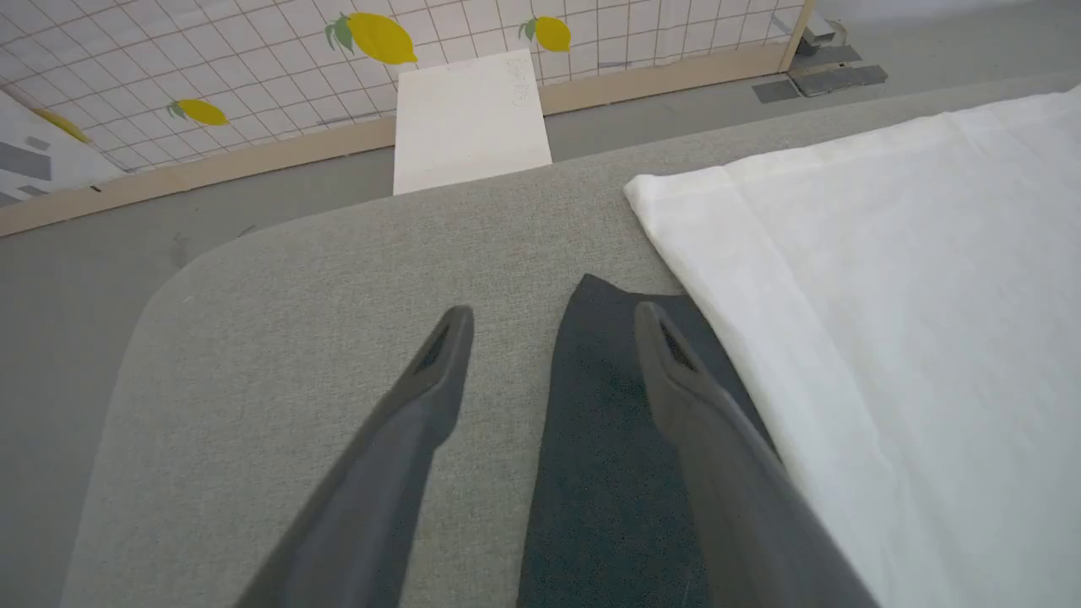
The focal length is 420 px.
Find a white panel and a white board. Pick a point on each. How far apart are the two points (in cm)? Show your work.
White panel: pixel (912, 338), depth ≈ 18.3 cm
White board: pixel (468, 118), depth ≈ 61.3 cm
Offset across the image ≈ 38.8 cm
Depth offset = 61.3 - 18.3 = 43.0 cm
Total distance = √(offset across the image² + depth offset²) = √(38.8² + 43.0²) = 57.9 cm
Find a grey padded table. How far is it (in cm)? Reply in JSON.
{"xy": [321, 321], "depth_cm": 24.2}
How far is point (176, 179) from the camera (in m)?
0.799
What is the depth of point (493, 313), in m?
0.225
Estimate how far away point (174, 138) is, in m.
0.717
